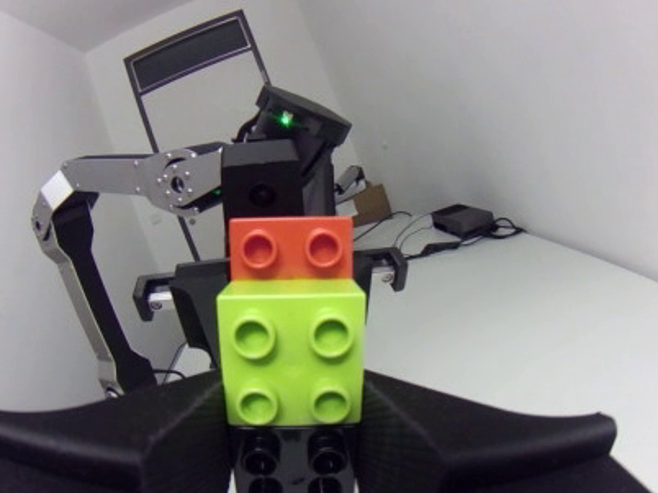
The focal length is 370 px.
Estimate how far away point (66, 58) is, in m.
2.016
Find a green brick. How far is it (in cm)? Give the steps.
Position in the image: (290, 321)
Endpoints: (221, 352), (362, 352)
Size in the image = 362 − 221 = 141 px
Physical size ≈ 3.3 cm
Distance from the camera = focal length × physical size ÷ size in the image = 370 × 3.3 ÷ 141 = 8.7 cm
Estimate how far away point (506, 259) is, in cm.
79.2
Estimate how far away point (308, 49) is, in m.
2.465
